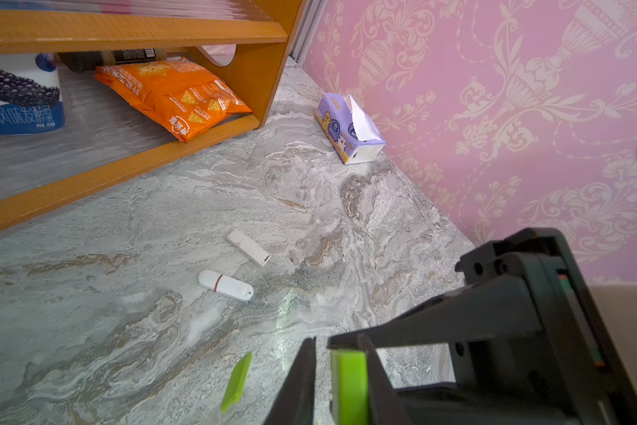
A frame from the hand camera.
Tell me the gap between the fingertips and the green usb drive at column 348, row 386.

0.028 meters

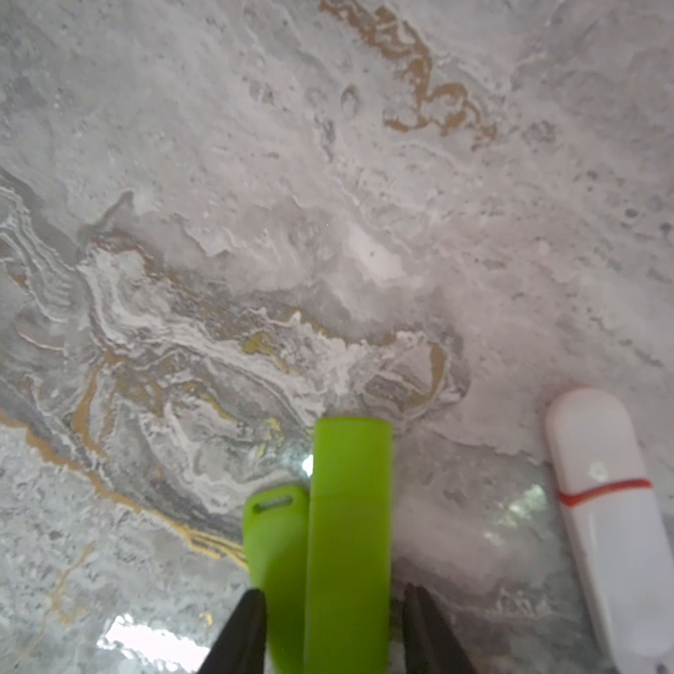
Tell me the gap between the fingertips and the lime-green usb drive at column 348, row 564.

0.014 meters

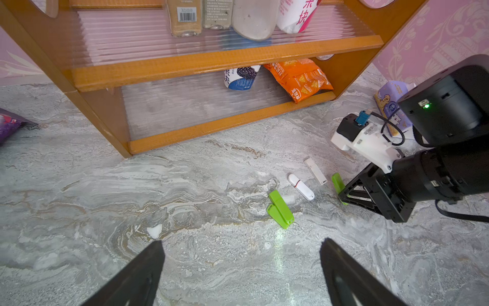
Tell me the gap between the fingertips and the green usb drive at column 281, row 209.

0.221 meters

